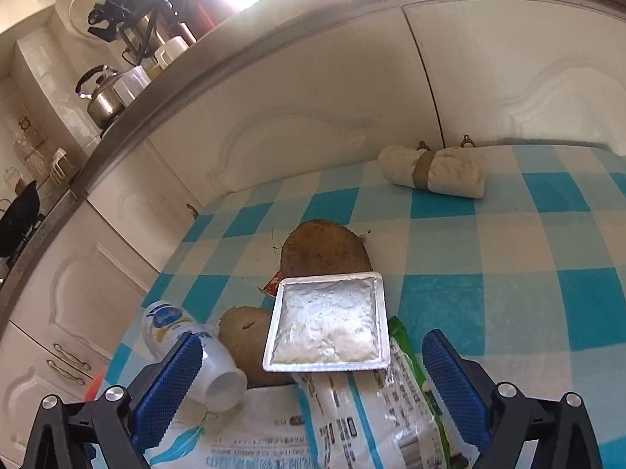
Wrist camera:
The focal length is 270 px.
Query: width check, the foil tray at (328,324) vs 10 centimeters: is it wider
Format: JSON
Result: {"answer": false}
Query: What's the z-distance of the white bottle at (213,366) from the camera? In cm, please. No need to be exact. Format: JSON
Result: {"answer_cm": 13}
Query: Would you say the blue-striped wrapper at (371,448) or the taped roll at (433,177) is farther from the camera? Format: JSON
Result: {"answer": "taped roll"}
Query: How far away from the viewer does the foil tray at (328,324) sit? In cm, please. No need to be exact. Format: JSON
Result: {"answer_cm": 14}
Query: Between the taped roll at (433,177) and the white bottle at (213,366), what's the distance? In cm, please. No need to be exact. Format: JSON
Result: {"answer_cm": 21}
